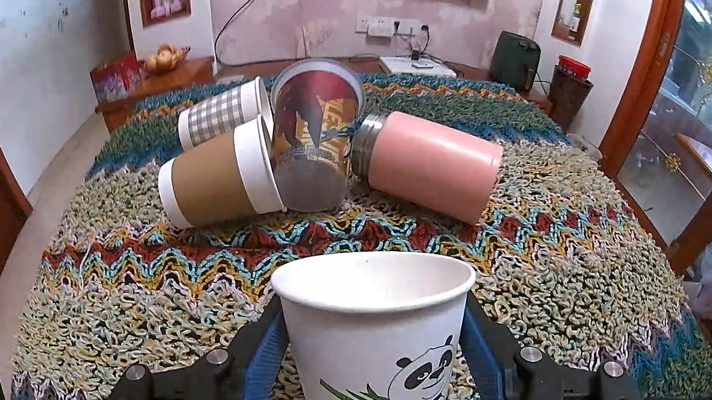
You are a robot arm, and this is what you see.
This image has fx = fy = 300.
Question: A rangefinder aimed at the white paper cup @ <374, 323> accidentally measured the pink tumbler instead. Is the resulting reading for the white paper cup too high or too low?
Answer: Too high.

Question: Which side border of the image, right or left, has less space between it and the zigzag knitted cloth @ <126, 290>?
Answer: Left.

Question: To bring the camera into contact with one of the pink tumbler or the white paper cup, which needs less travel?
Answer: The white paper cup.

